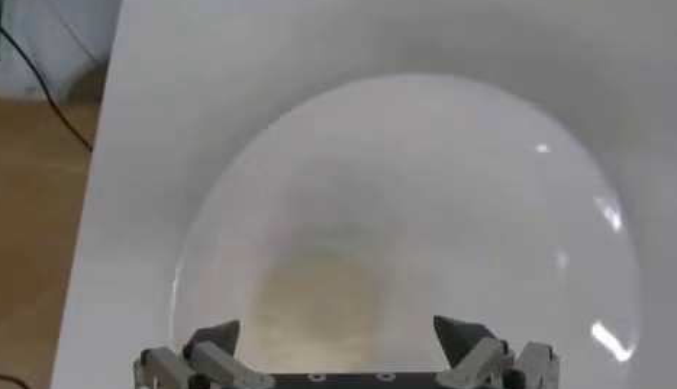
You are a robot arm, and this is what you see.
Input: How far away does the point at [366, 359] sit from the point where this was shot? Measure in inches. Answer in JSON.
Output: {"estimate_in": 12.7}
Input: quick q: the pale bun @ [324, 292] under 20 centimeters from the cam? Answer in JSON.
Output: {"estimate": false}
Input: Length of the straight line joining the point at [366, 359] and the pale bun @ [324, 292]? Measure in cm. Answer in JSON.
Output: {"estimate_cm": 5.6}
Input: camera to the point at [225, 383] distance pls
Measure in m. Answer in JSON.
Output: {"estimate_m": 0.153}
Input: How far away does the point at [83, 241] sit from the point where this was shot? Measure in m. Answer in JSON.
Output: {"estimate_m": 0.291}
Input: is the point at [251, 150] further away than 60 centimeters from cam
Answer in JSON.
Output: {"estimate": false}
